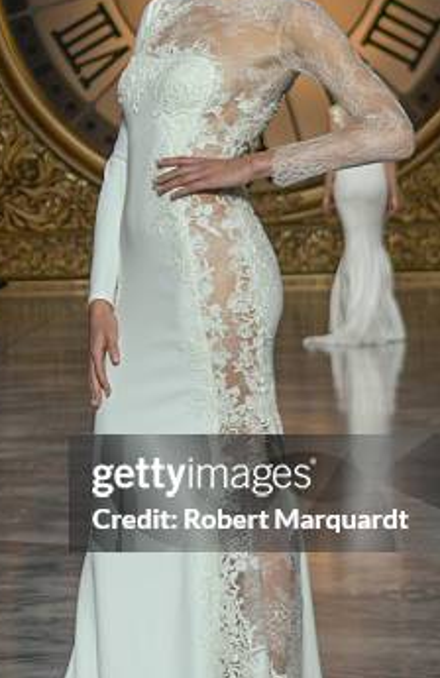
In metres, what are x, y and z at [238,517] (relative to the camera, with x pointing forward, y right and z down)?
(3.95, 0.03, 0.27)

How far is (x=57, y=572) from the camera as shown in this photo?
636 centimetres

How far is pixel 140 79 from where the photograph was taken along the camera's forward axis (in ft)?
13.1

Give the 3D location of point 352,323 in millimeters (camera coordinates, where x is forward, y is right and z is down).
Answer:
(13563, 690, -82)

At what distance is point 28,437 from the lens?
9.41 meters

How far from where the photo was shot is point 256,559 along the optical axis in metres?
3.94

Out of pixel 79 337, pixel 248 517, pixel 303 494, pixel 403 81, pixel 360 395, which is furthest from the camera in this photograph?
pixel 403 81

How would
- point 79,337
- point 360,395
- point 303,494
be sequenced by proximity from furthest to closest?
point 79,337 > point 360,395 > point 303,494

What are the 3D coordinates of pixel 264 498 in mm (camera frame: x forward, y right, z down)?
(3964, 67, 242)

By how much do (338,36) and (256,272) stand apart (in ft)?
1.25

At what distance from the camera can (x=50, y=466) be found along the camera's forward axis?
855cm

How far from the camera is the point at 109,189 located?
4056 mm

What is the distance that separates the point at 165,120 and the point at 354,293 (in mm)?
9649

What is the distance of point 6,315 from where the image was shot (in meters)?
16.7

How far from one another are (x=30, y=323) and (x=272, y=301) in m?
11.9

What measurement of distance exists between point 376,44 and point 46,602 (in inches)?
528

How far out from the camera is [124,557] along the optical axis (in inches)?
153

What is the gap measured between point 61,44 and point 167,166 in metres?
15.2

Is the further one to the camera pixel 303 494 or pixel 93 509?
pixel 303 494

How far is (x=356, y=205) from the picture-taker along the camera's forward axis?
550 inches

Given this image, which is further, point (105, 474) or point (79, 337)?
point (79, 337)

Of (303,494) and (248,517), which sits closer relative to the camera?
(248,517)

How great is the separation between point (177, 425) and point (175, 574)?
23 centimetres
